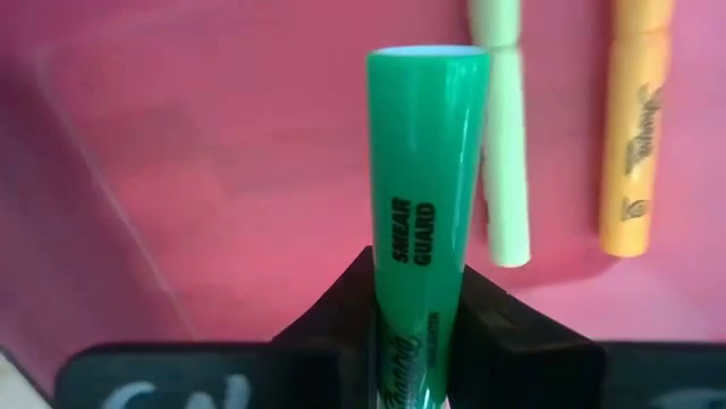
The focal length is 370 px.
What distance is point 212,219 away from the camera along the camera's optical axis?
171 mm

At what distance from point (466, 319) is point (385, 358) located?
2.0cm

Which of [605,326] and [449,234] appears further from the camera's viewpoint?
[605,326]

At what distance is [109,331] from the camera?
0.173 m

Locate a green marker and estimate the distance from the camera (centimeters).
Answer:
(425,194), 5.9 centimeters

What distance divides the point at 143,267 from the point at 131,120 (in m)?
0.072

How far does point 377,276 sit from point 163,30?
0.124 metres

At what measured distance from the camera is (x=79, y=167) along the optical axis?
156mm

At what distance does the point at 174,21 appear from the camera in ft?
0.435

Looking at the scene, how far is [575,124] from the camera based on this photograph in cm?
15.4

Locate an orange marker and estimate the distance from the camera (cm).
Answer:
(635, 135), 13.9 cm

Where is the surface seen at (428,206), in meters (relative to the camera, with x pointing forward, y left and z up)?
(0.060, -0.011, -0.001)

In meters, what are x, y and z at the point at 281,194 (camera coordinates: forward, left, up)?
(0.169, 0.037, 0.003)

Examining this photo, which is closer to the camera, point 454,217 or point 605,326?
point 454,217

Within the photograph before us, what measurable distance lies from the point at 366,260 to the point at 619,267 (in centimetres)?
16.4

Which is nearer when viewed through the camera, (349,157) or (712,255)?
(349,157)

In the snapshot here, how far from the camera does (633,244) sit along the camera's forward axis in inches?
6.24

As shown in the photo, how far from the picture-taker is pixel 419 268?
6.5 cm

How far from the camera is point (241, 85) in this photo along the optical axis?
0.487 ft
